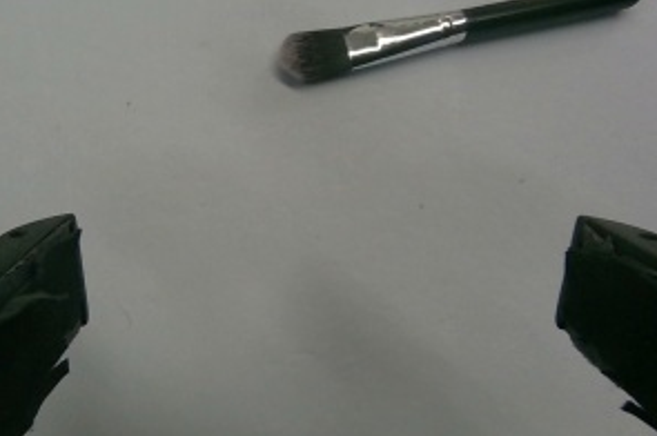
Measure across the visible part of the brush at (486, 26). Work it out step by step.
True size ≈ 14.0 cm
Edge pixels: (278, 62), (636, 1)
Size in pixels = √((636 - 278)² + (62 - 1)²) = 363 px
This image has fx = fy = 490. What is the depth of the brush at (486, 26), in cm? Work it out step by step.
Depth = focal length × true size / size in pixels = 490 × 14.0 / 363 = 18.9 cm
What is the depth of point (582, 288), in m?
0.080
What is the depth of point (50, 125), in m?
0.177
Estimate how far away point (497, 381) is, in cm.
14.4
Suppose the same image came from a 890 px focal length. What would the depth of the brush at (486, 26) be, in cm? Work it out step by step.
Depth = focal length × true size / size in pixels = 890 × 14.0 / 363 = 34.3 cm
